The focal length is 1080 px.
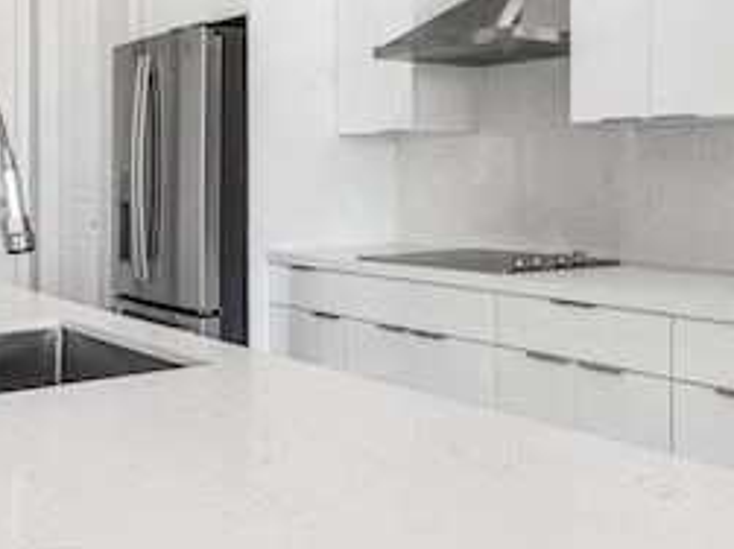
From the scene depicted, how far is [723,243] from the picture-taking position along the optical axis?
2.99m

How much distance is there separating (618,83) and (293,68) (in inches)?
57.2

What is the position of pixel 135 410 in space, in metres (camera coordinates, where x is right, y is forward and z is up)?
(-0.27, 1.32, -0.16)

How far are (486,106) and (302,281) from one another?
0.91 m

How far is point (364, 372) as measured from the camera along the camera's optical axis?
348cm

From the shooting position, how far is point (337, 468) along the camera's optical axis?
1.04m

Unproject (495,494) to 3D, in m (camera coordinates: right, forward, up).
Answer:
(0.11, 0.94, -0.19)

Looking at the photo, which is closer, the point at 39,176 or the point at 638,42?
the point at 638,42

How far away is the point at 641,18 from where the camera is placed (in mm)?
2773

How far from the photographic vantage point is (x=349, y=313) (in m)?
3.56

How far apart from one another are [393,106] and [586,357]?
4.83ft

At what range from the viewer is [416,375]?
10.7 ft

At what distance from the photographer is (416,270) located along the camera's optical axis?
3268mm

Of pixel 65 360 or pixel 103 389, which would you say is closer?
pixel 103 389

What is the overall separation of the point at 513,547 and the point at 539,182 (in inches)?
115

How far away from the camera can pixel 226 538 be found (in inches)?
33.5

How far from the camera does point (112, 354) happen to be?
1941 millimetres

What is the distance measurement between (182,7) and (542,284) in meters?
2.13

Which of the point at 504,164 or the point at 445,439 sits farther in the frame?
the point at 504,164

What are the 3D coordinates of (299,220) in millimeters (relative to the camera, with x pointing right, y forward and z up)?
(-239, 4026, 202)

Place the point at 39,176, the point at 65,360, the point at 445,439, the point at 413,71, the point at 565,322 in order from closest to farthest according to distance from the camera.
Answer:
the point at 445,439 → the point at 65,360 → the point at 565,322 → the point at 413,71 → the point at 39,176

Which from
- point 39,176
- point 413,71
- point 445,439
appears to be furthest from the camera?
point 39,176

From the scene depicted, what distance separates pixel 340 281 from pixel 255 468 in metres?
2.56
